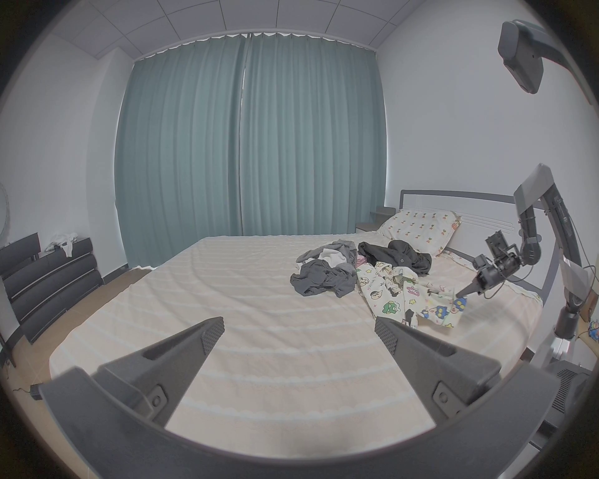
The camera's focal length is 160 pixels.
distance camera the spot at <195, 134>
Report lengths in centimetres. 129.2 cm
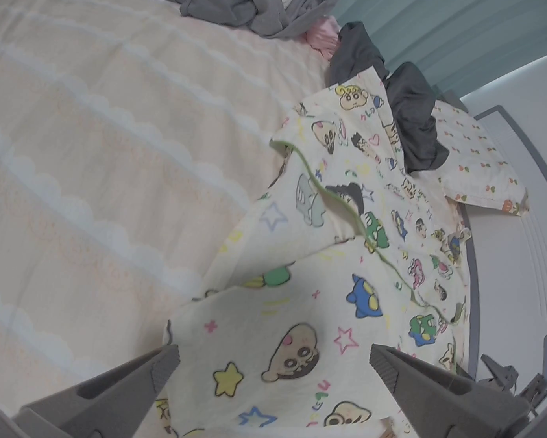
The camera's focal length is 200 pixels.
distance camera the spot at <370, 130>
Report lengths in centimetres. 30.7 cm
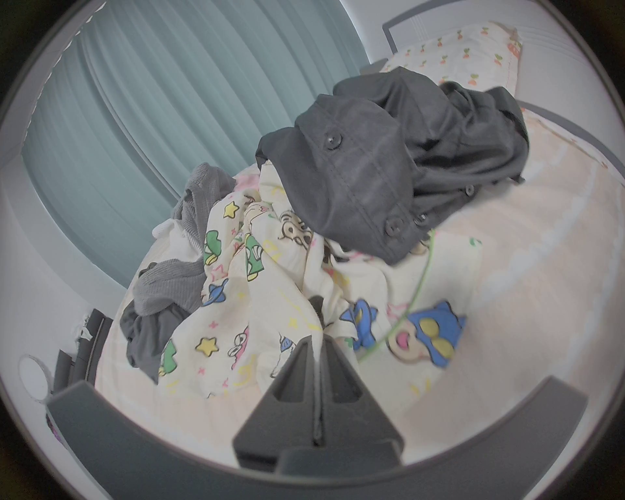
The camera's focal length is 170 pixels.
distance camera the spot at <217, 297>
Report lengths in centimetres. 14.8 cm
